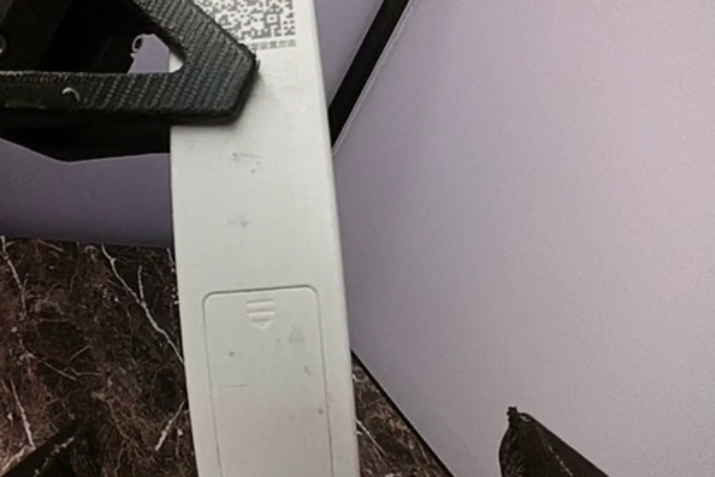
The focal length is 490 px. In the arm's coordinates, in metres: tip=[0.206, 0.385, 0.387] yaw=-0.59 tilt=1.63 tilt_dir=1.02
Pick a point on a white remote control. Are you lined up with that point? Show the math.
White remote control: pixel (258, 248)
Where the gripper would land if lowered vertically: (301, 450)
Error right in the image ≈ -0.025 m
Error up in the image ≈ 0.022 m
Image right, in the arm's axes = (cos(yaw), sin(yaw)) = (cos(-0.59), sin(-0.59)) = (0.831, -0.556)
Image up, in the arm's axes = (-sin(yaw), cos(yaw)) = (0.556, 0.831)
Move = error right · image right + error up · image up = -0.025 · (0.831, -0.556) + 0.022 · (0.556, 0.831) = (-0.009, 0.032) m
Goal = tip + move = (0.206, 0.385) + (-0.009, 0.032) = (0.197, 0.417) m
Distance to move = √((-0.009)² + 0.032²) = 0.033 m
Lined up (within 0.02 m)? 0.033 ≥ 0.02, so no
